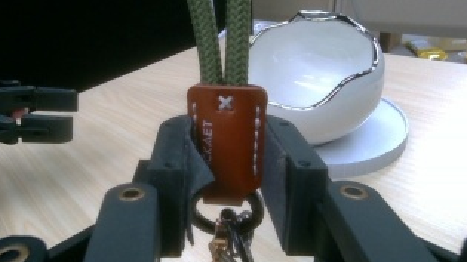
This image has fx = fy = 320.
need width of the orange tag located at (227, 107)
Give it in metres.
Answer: Roughly 0.018 m.
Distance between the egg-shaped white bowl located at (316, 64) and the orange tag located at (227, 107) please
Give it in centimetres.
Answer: Roughly 28.3 cm.
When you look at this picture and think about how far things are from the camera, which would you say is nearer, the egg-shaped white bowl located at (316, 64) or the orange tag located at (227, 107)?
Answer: The orange tag.
